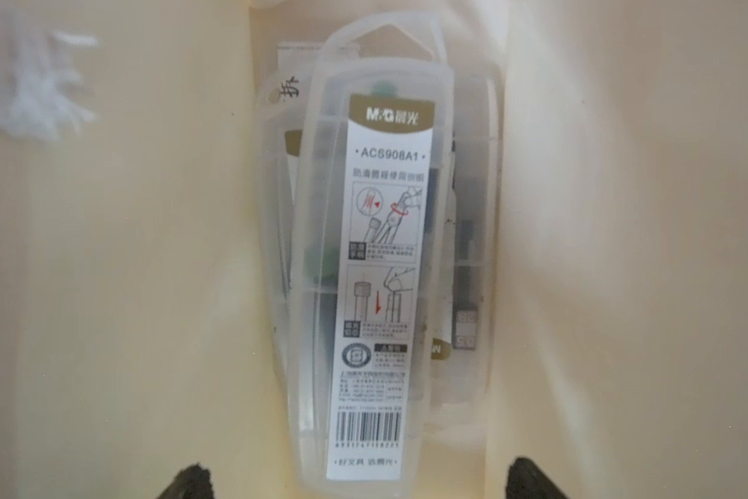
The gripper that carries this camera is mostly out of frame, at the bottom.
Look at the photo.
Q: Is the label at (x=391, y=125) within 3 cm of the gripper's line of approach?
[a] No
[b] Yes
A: a
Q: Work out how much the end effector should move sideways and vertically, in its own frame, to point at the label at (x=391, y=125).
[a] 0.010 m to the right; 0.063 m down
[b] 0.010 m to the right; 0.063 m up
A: b
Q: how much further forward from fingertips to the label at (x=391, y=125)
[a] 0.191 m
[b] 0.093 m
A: b
